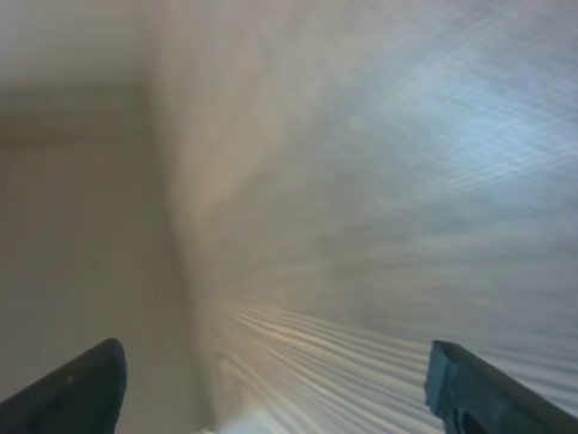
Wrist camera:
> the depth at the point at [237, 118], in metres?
That's 0.337 m.
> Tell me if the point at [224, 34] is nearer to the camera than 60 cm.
Yes
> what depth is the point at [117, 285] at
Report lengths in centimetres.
I'd estimate 78.7 cm.
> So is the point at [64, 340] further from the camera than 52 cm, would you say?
Yes
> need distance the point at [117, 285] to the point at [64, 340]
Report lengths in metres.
It's about 0.138 m.
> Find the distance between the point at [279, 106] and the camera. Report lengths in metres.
I'd say 0.258 m.
